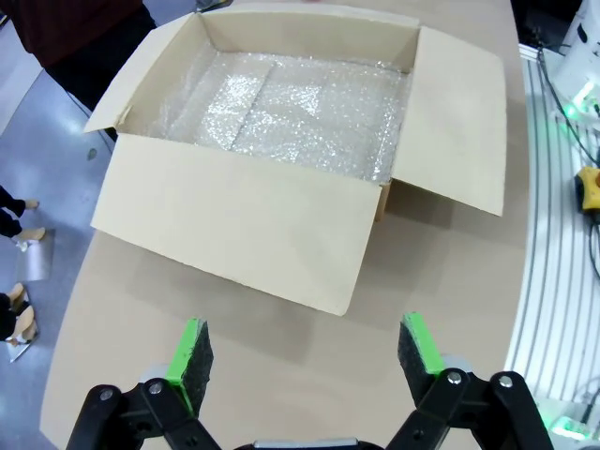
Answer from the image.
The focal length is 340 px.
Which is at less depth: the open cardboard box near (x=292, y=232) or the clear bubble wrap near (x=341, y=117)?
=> Looks like the open cardboard box.
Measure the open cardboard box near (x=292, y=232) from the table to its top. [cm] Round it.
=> It stands 11 cm high.
